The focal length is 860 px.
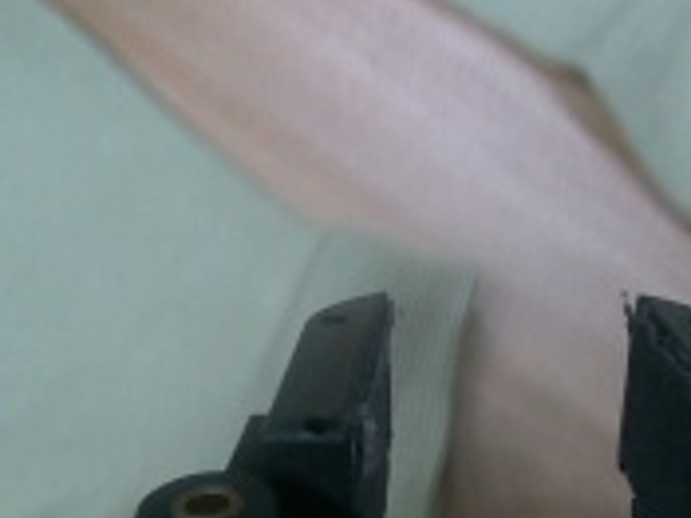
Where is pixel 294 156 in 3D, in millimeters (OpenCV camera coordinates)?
(-9, -18, 159)

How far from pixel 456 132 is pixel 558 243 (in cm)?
2.8

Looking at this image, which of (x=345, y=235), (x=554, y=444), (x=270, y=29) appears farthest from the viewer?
(x=270, y=29)

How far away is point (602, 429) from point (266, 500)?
0.076 metres

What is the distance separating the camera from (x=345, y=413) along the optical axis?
0.250 ft

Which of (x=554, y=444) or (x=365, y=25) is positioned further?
(x=365, y=25)

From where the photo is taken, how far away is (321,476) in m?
0.073

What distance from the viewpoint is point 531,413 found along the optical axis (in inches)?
5.23

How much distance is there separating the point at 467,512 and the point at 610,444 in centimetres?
2.4

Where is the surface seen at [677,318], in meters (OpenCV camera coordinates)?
(0.037, 0.006, 0.092)

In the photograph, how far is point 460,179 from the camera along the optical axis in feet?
0.496

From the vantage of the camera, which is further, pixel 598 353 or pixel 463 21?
pixel 463 21

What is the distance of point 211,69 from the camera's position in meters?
0.170

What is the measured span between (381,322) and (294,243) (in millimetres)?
56

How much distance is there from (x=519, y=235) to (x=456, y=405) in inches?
1.23

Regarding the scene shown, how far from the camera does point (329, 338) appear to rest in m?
0.093

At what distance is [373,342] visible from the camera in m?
0.093

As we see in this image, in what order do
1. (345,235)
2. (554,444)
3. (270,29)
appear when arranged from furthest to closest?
(270,29) → (345,235) → (554,444)

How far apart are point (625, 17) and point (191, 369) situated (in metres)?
0.100

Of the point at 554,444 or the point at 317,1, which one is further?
the point at 317,1

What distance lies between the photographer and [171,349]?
0.477ft

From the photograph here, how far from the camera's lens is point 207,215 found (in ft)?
0.511

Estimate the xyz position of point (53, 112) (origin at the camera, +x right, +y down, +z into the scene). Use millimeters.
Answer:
(-54, -27, 170)
